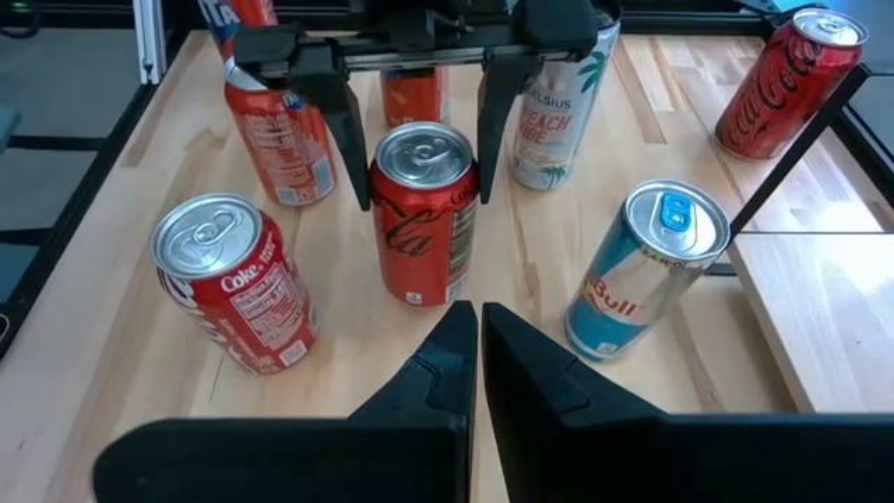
The span of the red Coca-Cola can from edge to edge is 0.058 meters.
